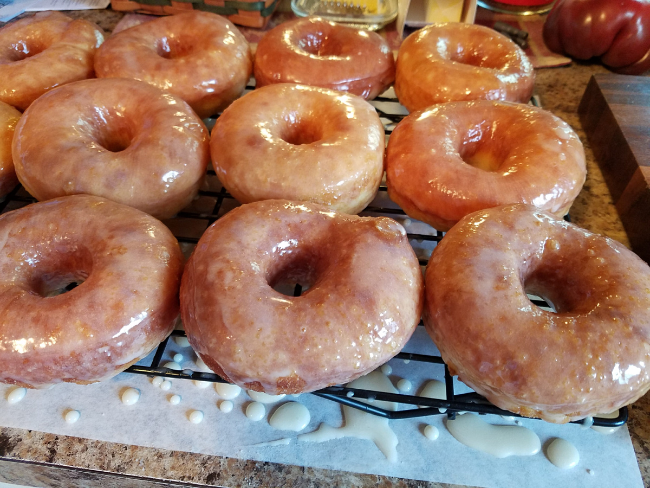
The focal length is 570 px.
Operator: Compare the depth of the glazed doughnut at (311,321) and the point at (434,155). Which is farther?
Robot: The point at (434,155)
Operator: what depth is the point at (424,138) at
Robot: 28.0 cm
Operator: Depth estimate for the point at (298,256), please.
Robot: 24.3 cm
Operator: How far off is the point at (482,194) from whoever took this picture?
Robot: 25.8 cm
